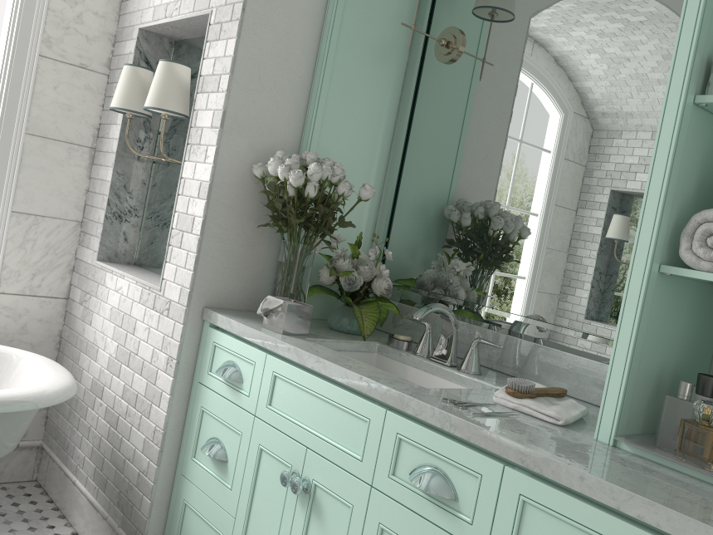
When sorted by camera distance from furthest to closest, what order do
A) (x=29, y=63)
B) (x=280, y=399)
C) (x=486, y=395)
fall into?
1. (x=29, y=63)
2. (x=280, y=399)
3. (x=486, y=395)

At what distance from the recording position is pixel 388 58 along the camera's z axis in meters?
3.06

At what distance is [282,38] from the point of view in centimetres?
279

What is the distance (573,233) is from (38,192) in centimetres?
247

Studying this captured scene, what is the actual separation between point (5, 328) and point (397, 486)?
238 centimetres

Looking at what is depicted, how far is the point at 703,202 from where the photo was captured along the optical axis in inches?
73.6

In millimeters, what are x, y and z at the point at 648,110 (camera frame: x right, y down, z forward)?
(907, -486, 2265)

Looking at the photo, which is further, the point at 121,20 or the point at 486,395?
the point at 121,20

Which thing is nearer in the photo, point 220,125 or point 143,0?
point 220,125

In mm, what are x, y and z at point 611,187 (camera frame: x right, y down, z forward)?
(814, -256, 2335)

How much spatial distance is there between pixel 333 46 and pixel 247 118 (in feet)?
1.49

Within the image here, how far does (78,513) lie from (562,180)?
2.49m

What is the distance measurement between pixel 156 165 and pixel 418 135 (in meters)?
1.29

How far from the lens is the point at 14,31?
3.30m

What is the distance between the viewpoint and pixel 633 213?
2267 mm

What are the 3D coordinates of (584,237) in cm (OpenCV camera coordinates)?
(74, -10, 239)

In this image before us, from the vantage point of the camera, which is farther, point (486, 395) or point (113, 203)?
point (113, 203)

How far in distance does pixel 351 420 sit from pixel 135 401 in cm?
123

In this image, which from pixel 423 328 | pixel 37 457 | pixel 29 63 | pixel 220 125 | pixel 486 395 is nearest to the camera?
pixel 486 395

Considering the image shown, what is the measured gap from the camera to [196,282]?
2731 mm

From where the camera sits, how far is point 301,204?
2.60 meters

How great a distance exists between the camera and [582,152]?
2.43 m

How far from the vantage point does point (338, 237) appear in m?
2.87
